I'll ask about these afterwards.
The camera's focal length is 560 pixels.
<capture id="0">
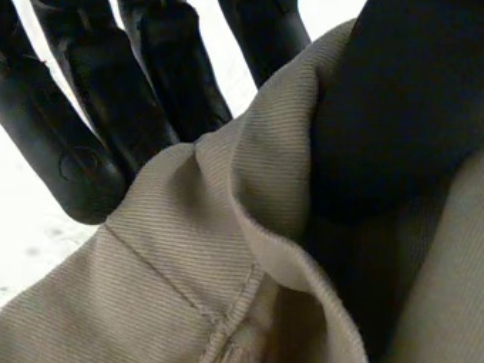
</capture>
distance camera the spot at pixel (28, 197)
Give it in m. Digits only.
0.585
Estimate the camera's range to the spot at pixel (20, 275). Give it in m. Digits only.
0.547
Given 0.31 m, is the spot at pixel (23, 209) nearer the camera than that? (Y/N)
N
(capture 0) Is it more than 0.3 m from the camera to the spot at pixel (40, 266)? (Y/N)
Y
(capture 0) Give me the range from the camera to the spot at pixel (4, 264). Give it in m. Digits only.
0.547
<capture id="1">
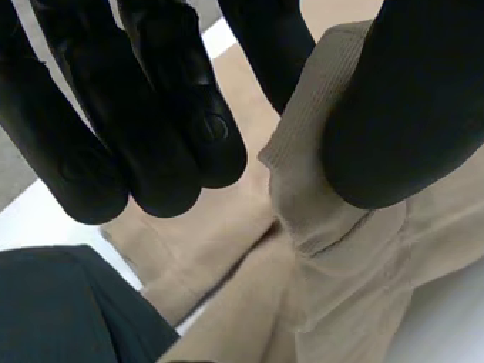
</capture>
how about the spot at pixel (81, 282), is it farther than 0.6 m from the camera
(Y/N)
N
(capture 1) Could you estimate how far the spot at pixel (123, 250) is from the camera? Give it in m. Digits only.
0.437
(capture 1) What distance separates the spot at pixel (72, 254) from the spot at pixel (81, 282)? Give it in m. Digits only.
0.034
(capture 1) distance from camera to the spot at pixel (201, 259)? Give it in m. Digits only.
0.382
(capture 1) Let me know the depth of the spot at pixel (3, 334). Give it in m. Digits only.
0.279
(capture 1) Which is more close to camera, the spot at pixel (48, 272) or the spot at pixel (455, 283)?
spot at pixel (455, 283)
